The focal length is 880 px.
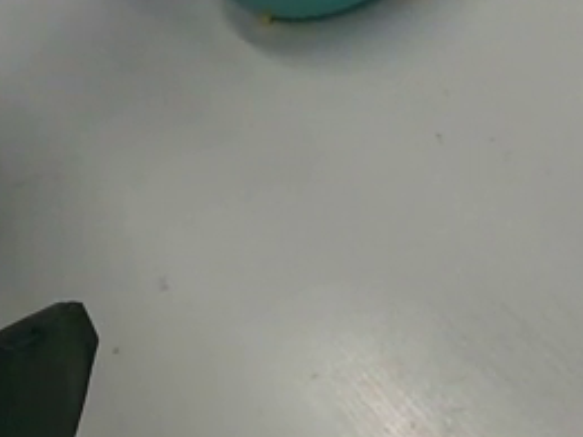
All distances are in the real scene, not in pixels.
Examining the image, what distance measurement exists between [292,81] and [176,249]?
12.0 cm

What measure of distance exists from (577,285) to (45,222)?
0.293 metres

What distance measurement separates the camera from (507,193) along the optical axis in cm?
41.9

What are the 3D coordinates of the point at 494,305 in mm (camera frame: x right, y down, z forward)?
(91, 39, 388)

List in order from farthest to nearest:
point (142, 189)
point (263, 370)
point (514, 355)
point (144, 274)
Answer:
point (142, 189)
point (144, 274)
point (263, 370)
point (514, 355)

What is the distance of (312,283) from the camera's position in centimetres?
42.6

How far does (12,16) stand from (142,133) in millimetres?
178

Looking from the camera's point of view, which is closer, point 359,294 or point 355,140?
point 359,294

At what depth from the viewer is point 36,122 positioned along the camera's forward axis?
1.833 ft

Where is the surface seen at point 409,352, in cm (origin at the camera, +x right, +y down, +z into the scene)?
(5.2, 6.0, 38.9)

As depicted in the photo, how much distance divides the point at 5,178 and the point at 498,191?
29.4 cm

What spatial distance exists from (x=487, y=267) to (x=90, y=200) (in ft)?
0.754

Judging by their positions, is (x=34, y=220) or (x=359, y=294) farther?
(x=34, y=220)

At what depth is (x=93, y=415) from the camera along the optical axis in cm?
42.5

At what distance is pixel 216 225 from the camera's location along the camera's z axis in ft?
1.528

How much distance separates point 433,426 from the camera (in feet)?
1.199

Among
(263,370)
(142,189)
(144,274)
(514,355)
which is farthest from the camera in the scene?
(142,189)

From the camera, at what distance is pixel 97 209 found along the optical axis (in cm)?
50.0

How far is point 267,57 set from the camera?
20.70 inches

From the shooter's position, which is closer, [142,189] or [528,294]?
[528,294]

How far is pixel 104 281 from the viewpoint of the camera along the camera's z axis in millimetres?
469

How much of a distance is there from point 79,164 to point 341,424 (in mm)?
237

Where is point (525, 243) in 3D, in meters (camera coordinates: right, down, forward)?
(0.108, 0.011, 0.400)
